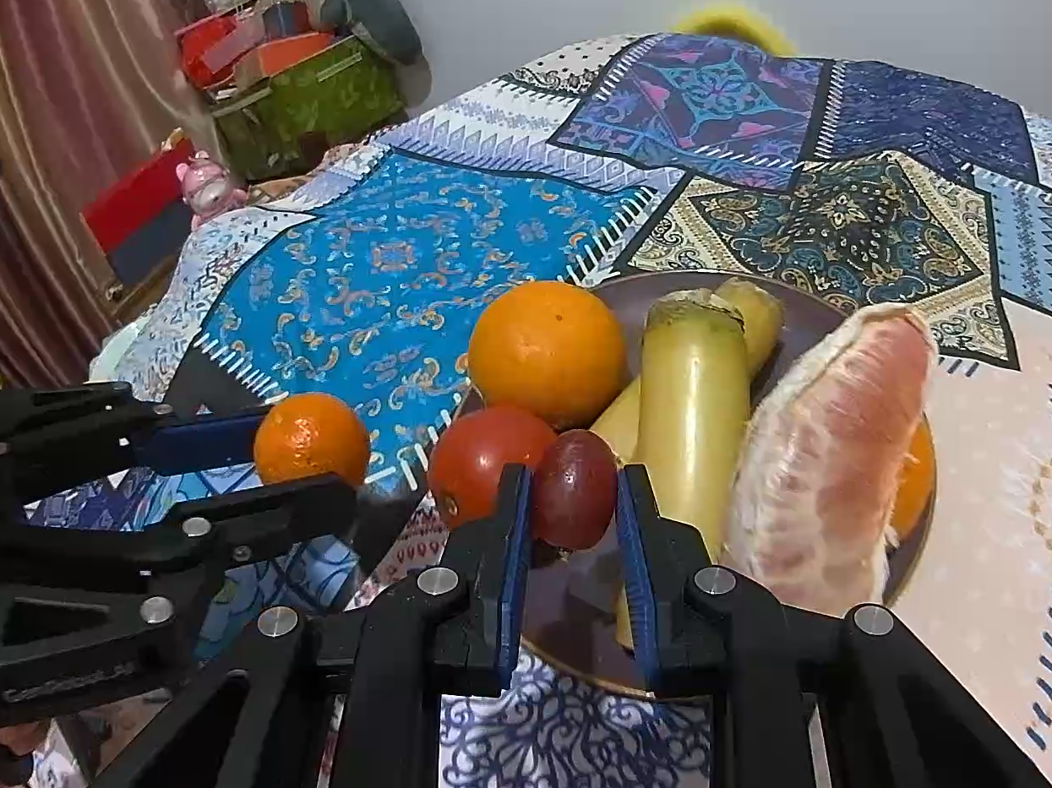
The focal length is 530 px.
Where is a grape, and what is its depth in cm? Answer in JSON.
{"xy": [574, 488], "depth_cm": 11.4}
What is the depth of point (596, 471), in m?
0.117
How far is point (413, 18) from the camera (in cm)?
126.2
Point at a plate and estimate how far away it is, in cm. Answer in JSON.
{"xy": [827, 312], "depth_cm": 22.2}
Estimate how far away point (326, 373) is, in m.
0.268
